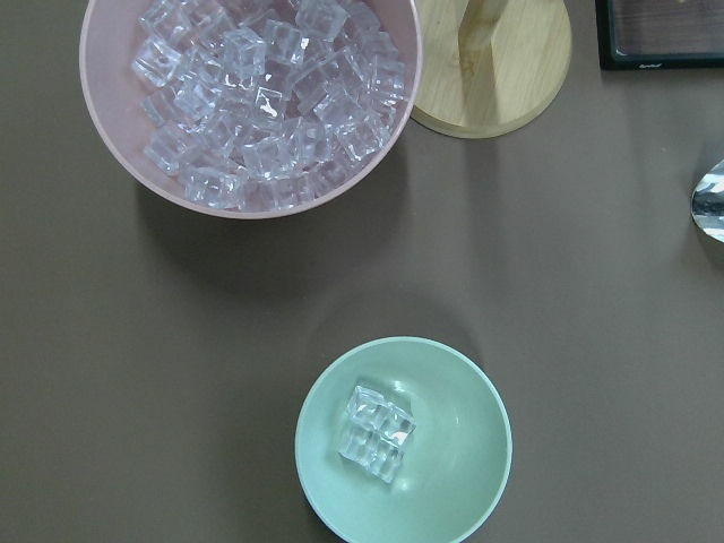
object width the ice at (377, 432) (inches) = 1.7
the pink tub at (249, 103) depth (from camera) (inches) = 13.9
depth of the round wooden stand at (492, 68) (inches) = 15.5
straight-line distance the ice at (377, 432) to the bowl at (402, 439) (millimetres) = 18
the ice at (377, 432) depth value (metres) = 0.373
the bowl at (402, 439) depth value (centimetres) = 37.3
